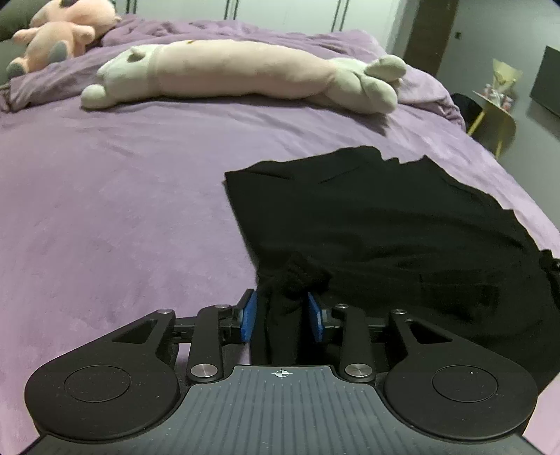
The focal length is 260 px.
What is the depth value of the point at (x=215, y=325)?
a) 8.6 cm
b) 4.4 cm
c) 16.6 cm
a

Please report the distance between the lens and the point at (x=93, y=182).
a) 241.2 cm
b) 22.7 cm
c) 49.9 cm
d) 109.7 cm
b

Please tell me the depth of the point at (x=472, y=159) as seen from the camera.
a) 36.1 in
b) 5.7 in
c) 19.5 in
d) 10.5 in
c

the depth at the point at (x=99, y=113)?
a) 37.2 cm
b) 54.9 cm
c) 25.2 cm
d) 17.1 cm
a

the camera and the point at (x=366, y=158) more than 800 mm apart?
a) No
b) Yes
a

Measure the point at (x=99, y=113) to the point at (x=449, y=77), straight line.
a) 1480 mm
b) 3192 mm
b

